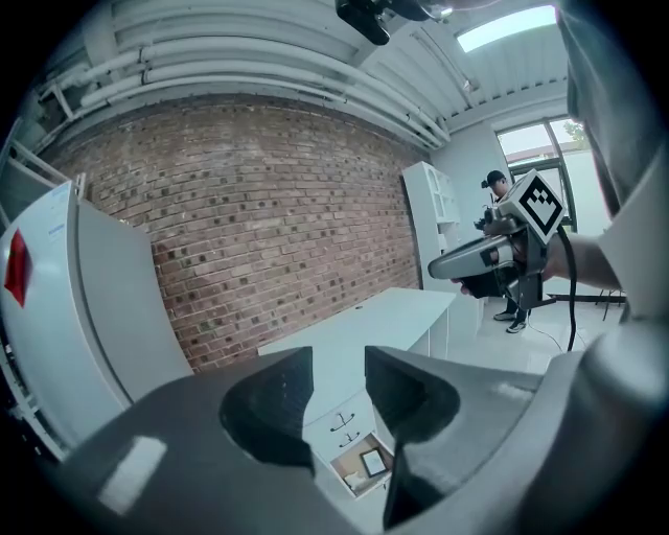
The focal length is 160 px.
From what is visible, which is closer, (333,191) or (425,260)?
(333,191)

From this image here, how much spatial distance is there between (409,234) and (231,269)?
162.3 cm

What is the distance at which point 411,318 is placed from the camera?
0.832m

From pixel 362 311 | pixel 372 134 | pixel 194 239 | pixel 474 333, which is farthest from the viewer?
pixel 372 134

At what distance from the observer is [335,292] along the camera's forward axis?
1.097m

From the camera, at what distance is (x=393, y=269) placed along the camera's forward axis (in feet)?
4.724

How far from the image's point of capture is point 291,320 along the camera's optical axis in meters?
0.922

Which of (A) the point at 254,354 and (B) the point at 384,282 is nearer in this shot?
(A) the point at 254,354

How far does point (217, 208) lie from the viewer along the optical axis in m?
0.703

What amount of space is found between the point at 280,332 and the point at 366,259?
2.710 ft

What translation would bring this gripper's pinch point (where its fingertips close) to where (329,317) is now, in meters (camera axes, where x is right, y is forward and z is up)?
(-0.063, 0.958, -0.292)

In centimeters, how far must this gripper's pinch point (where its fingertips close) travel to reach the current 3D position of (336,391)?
53.8

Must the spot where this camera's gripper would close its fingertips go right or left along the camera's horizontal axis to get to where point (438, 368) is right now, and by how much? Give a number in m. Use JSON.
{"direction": "right", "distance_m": 0.035}

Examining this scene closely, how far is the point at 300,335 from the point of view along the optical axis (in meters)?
0.890

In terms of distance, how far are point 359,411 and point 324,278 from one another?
77.0cm

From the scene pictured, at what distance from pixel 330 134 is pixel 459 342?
231.9 cm

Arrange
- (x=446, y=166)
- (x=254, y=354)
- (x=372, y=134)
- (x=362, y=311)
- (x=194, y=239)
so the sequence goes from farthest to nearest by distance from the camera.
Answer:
(x=446, y=166) > (x=372, y=134) > (x=362, y=311) > (x=254, y=354) > (x=194, y=239)

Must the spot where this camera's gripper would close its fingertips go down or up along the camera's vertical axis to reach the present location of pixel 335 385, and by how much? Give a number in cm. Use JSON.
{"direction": "down", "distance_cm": 38.6}

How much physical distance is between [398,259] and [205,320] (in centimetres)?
157.1

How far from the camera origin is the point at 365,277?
1.246 meters

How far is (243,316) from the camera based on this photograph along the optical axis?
77.4 cm

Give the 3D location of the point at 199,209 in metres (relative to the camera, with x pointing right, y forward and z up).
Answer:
(-0.734, 0.648, 0.310)

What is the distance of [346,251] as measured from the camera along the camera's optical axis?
1.151 m

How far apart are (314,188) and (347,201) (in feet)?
0.929

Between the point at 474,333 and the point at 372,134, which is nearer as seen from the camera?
the point at 474,333

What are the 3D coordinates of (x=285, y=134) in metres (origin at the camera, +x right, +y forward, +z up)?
(-0.366, 0.886, 0.945)

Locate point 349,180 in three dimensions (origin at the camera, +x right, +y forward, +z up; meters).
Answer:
(0.097, 1.175, 0.709)
